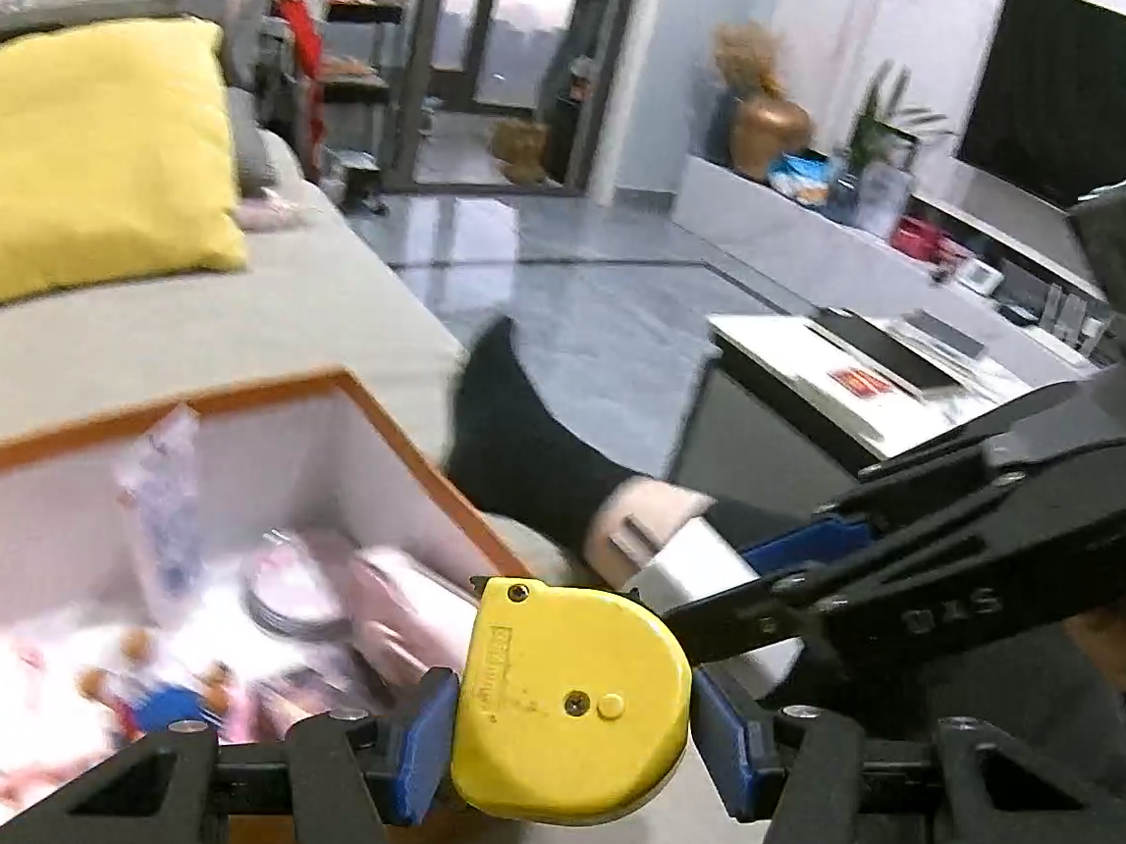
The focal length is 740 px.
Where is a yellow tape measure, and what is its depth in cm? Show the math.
Position in the image: (572, 717)
Edge pixels: (556, 822), (593, 589)
Size in pixels = √((593 − 556)² + (822 − 589)²) = 236 px
Actual size ≈ 4.9 cm
Distance = focal length × actual size ÷ size in pixels = 740 × 4.9 ÷ 236 = 15.4 cm
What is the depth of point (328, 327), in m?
0.64
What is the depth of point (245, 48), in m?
1.21
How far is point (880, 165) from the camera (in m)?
2.13
